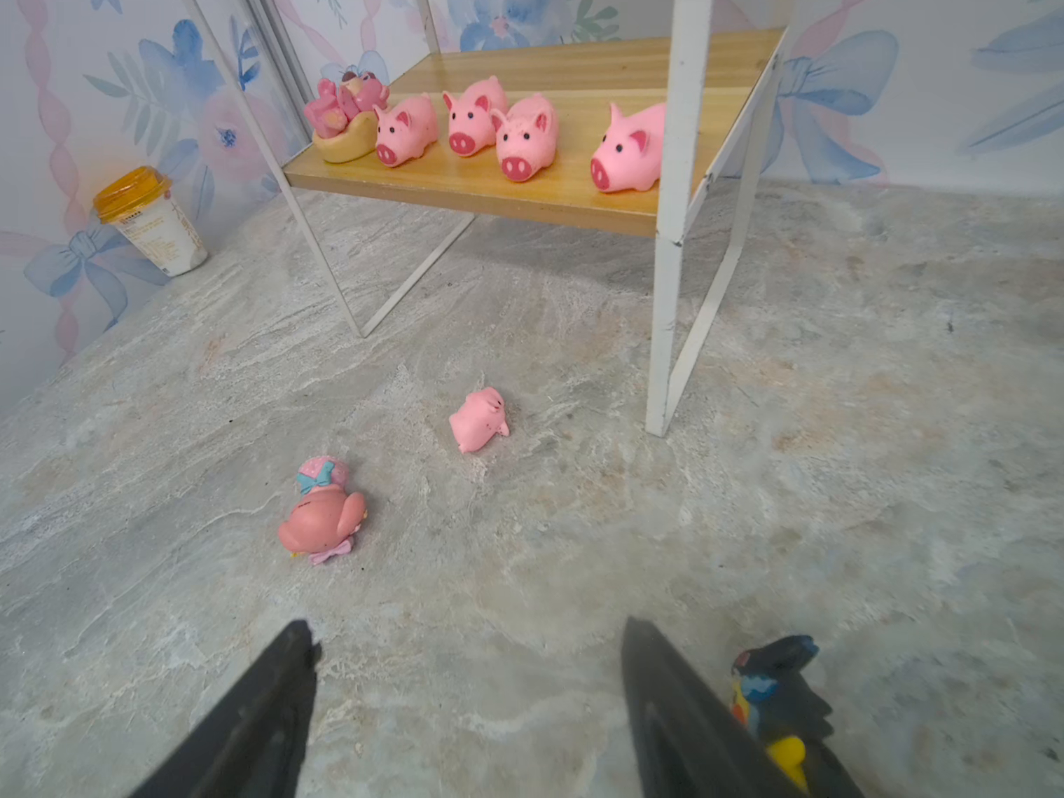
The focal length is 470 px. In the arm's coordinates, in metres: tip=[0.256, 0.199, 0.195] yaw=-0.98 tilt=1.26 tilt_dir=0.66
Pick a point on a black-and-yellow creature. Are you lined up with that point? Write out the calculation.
Black-and-yellow creature: at (777, 699)
Spot straight below the gripper: (565, 781)
Gap right in the picture: about 0.092 m
Gap up in the picture: about 0.018 m
Picture right, in the arm's axes = (cos(yaw), sin(yaw)) = (cos(-0.98), sin(-0.98)) = (0.557, -0.830)
Picture up, in the arm's axes = (-sin(yaw), cos(yaw)) = (0.830, 0.557)
Move = gap right * picture right + gap up * picture up = 0.092 * (0.557, -0.830) + 0.018 * (0.830, 0.557) = (0.066, -0.066) m
Goal = tip + move = (0.256, 0.199) + (0.066, -0.066) = (0.322, 0.133) m
Length of the move = sqrt(0.066^2 + (-0.066)^2) = 0.093 m
Lined up (within 0.02 m)? 0.093 >= 0.02, so no
